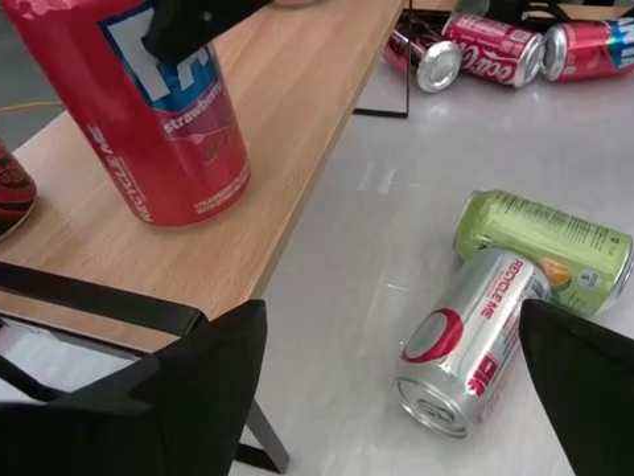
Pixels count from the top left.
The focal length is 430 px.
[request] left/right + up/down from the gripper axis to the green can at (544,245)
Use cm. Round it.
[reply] To line the gripper up with the green can at (544,245) in its own frame, it should move 13 cm to the right and 5 cm down.
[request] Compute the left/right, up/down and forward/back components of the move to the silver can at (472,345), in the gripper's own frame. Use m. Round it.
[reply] In the gripper's frame, the offset from the fingertips to the silver can at (472,345) is 0.06 m to the right, 0.09 m down and 0.12 m forward.
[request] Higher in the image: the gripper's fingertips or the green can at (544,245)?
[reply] In the image, the green can at (544,245) appears higher than the gripper's fingertips.
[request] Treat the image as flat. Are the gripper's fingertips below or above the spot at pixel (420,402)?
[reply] The gripper's fingertips appear above the spot at pixel (420,402) in the image.
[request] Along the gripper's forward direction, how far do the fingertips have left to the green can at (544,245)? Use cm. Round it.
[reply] Measured along the approach axis, the fingertips are short of the green can at (544,245) by 19 cm.
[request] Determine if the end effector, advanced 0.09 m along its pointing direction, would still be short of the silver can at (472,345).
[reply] Yes
